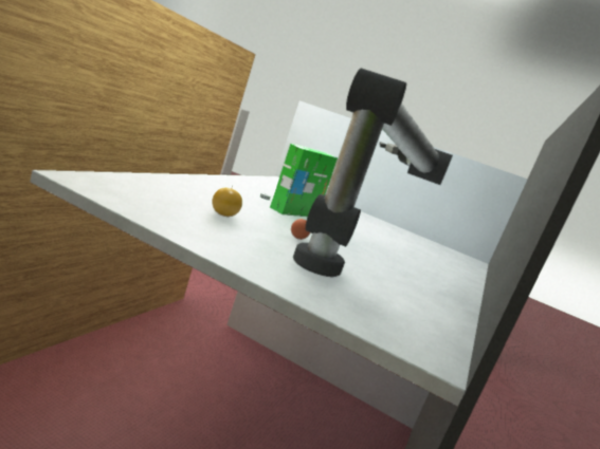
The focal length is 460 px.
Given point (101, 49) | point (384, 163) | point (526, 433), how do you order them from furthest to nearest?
point (526, 433), point (384, 163), point (101, 49)

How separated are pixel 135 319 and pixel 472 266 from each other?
1.451 meters

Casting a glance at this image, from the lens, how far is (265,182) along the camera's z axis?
188.9 cm

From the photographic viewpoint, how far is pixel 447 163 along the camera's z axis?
121.1cm

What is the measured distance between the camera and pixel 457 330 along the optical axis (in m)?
0.946

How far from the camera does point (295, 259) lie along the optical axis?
1.014 meters

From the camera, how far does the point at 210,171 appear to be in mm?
2191

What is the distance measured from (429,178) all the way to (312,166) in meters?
0.368

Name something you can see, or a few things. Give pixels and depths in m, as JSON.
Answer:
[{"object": "box", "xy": [302, 180], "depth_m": 1.426}]

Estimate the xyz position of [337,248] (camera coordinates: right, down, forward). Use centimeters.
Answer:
(8.1, 5.3, 101.4)

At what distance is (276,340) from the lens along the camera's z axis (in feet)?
7.233

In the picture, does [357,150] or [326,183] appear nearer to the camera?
[357,150]

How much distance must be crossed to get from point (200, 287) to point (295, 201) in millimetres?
1371

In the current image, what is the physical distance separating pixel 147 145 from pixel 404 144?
3.527 ft

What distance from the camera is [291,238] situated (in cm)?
120.2

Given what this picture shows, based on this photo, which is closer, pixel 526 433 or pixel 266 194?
pixel 266 194

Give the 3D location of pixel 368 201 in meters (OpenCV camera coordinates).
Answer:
(0.293, -0.099, 1.969)

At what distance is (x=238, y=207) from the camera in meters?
1.169
